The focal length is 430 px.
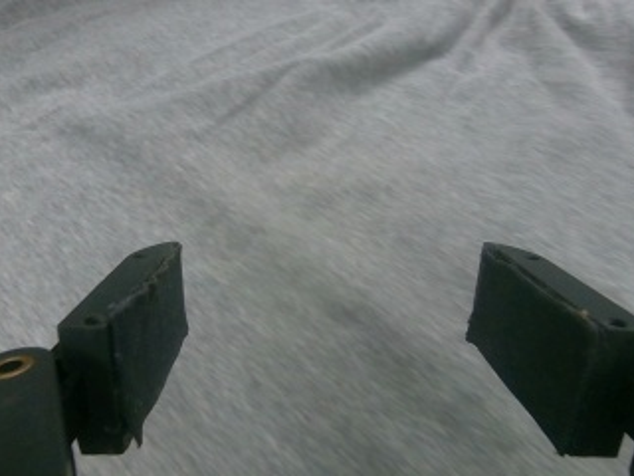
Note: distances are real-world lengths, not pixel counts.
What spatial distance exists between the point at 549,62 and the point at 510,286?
0.621 feet

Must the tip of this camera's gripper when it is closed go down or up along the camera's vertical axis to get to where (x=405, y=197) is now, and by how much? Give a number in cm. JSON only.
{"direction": "up", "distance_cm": 2.2}

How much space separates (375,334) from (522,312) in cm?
5.8

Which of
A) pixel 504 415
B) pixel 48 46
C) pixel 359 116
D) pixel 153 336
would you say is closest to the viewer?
pixel 153 336

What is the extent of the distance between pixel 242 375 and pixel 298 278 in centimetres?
3.6

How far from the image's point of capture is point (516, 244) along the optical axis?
15.5 centimetres

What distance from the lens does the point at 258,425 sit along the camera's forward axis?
0.118 metres

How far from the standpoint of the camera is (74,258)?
0.471 ft

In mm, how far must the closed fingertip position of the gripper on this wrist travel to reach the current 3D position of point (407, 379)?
45

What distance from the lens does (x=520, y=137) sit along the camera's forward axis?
0.610ft

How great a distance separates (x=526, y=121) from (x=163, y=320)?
0.176 m

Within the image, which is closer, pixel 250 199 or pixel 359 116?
pixel 250 199

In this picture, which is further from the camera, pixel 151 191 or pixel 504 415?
pixel 151 191

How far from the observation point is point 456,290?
14.4cm

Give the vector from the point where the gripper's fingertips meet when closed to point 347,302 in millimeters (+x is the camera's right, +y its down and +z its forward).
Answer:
(8, 14, 27)

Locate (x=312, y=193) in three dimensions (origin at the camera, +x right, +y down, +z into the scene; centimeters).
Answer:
(-0.2, -1.7, 16.4)

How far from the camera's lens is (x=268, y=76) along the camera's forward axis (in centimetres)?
20.2

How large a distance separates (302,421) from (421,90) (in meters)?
0.154

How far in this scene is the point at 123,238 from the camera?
149 mm

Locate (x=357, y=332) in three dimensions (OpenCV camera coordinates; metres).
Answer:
(0.012, 0.029, 0.134)

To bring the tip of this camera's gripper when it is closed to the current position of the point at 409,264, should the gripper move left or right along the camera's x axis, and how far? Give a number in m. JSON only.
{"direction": "right", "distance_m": 0.030}

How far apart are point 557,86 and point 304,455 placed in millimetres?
202

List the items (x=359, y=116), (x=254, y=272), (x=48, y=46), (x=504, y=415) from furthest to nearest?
(x=48, y=46) > (x=359, y=116) > (x=254, y=272) > (x=504, y=415)

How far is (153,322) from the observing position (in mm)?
76

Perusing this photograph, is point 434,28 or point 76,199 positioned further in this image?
point 434,28

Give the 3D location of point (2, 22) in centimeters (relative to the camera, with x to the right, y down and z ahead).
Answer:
(-17.3, -11.9, 22.4)

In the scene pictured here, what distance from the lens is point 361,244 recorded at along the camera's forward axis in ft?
0.499
